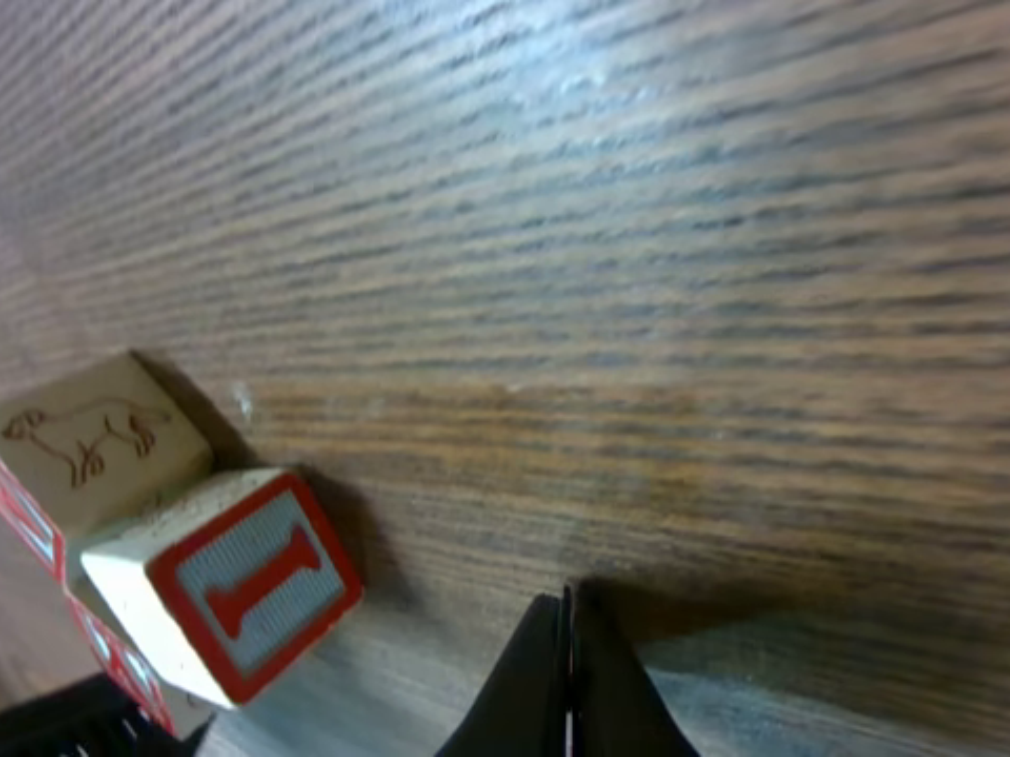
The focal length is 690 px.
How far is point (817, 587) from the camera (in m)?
0.073
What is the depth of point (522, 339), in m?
0.079
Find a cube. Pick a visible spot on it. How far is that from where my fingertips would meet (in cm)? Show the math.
Where the fingertips would meet: pixel (570, 627), depth ≈ 9.5 cm
Cube: pixel (226, 579), depth ≈ 10.9 cm
Forward = object depth − fingertip depth = 10.9 − 9.5 = 1.4 cm
Right of the fingertips ≈ -5.5 cm
Down from the fingertips ≈ -0.2 cm
Straight-line distance = √(forward² + right² + down²) = √(1.4² + (-5.5)² + (-0.2)²) = 5.7 cm
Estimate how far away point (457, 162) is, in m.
0.073
